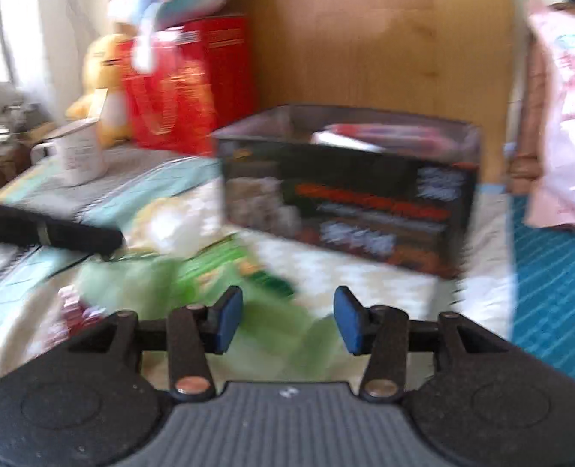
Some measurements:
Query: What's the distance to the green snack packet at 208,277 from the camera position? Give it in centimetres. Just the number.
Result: 19.7
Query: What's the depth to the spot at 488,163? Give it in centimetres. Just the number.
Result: 34.2
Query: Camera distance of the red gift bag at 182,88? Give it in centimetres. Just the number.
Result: 39.5
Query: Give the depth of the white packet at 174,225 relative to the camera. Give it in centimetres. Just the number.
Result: 21.7
